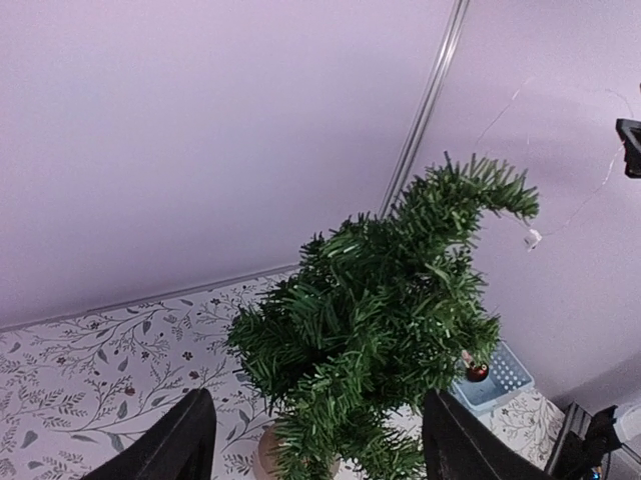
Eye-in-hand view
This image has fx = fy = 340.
Point column 56, row 401 has a depth from the camera of 347 mm.
Seen from the camera, point column 130, row 323 lies at a depth of 519 mm.
The segment joining point column 56, row 401 and point column 407, row 392 has a length of 470 mm.
For point column 536, row 137 versus point column 385, row 345, closer to the camera is point column 385, row 345.
Measured from the camera, point column 338, row 13 is 531 mm away.
In camera coordinates, point column 330, row 39 has a depth of 554 mm.
